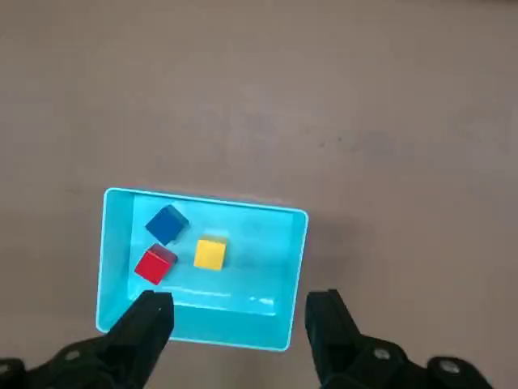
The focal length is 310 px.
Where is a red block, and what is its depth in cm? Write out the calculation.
Pixel: (157, 261)
Edges: (146, 278), (165, 248)
Apparent span = sqrt((165 - 146)**2 + (278 - 248)**2) = 36 px
Real span ~ 6.1 cm
Depth = focal length * real span / apparent span = 310 * 6.1 / 36 = 52.5 cm
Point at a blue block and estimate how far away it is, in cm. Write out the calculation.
Pixel: (167, 223)
Edges: (155, 237), (179, 213)
Apparent span = sqrt((179 - 155)**2 + (237 - 213)**2) = 34 px
Real span ~ 5.8 cm
Depth = focal length * real span / apparent span = 310 * 5.8 / 34 = 52.9 cm
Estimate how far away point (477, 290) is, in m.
0.62
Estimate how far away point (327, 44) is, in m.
0.56
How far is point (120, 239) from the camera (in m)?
0.55
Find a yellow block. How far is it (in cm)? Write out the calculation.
Pixel: (211, 247)
Edges: (207, 268), (212, 237)
Apparent span = sqrt((212 - 207)**2 + (268 - 237)**2) = 31 px
Real span ~ 5.5 cm
Depth = focal length * real span / apparent span = 310 * 5.5 / 31 = 55.0 cm
